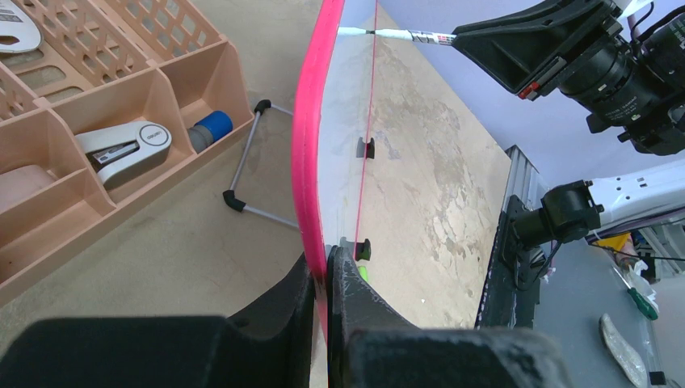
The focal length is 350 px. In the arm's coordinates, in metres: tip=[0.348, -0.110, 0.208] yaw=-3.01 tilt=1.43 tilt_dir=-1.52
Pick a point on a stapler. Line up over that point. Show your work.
Stapler: pixel (127, 147)
Going straight down, the gripper lands at: (206, 336)
Offset right in the picture ≈ -0.100 m
Offset up in the picture ≈ 0.117 m
Picture right, in the arm's axes = (cos(yaw), sin(yaw)) = (cos(-3.01), sin(-3.01)) = (-0.991, -0.131)
Picture up, in the arm's axes = (-sin(yaw), cos(yaw)) = (0.131, -0.991)
Move = offset right × picture right + offset up × picture up = -0.100 × (-0.991, -0.131) + 0.117 × (0.131, -0.991) = (0.114, -0.103) m
Goal = tip + move = (0.348, -0.110) + (0.114, -0.103) = (0.462, -0.213) m
Distance to move = √(0.114² + (-0.103)²) = 0.154 m
Already lined up (within 0.02 m)? 0.154 ≥ 0.02, so no
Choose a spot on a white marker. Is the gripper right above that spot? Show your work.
White marker: pixel (424, 35)
Going straight down, the gripper lands at: (206, 336)
Offset right in the picture ≈ 0.103 m
Offset up in the picture ≈ 0.262 m
Picture right, in the arm's axes = (cos(yaw), sin(yaw)) = (cos(-3.01), sin(-3.01)) = (-0.991, -0.131)
Picture up, in the arm's axes = (-sin(yaw), cos(yaw)) = (0.131, -0.991)
Move = offset right × picture right + offset up × picture up = 0.103 × (-0.991, -0.131) + 0.262 × (0.131, -0.991) = (-0.068, -0.273) m
Goal = tip + move = (0.348, -0.110) + (-0.068, -0.273) = (0.280, -0.383) m
Distance to move = √((-0.068)² + (-0.273)²) = 0.281 m
Lined up (within 0.02 m)? 0.281 ≥ 0.02, so no
